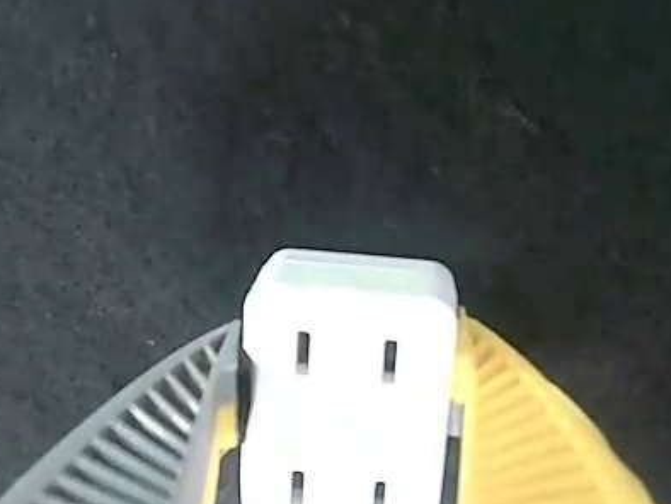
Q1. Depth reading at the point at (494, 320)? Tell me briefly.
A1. It's 0.126 meters away.

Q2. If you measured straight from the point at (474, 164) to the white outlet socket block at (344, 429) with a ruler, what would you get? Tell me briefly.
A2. Somewhere around 0.044 meters.

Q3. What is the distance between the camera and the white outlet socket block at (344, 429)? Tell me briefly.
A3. Close to 0.112 meters.

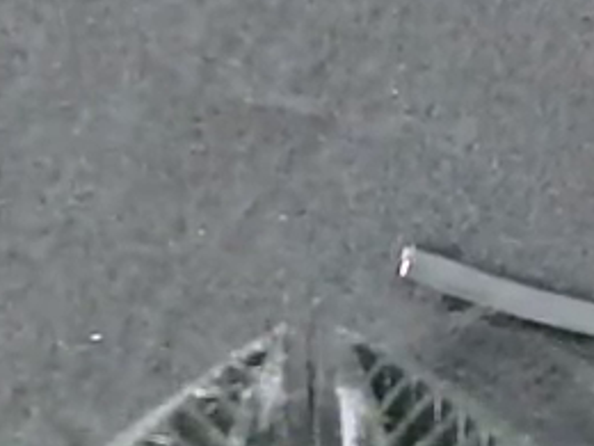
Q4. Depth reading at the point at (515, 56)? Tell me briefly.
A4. It's 0.145 meters away.

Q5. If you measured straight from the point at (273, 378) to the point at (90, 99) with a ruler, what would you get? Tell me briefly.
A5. Somewhere around 0.053 meters.

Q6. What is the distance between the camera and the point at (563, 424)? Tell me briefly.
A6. Close to 0.148 meters.

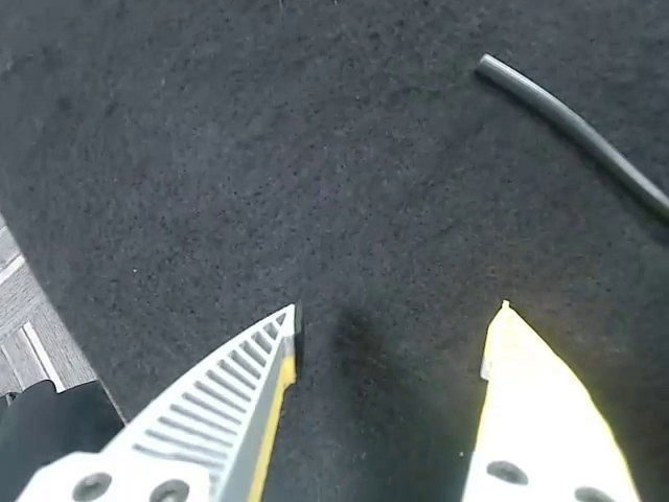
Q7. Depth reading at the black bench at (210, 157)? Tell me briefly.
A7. It's 0.151 meters away.

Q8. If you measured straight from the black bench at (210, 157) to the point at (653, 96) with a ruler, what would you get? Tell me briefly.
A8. Somewhere around 0.122 meters.

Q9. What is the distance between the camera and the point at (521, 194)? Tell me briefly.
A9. Close to 0.125 meters.

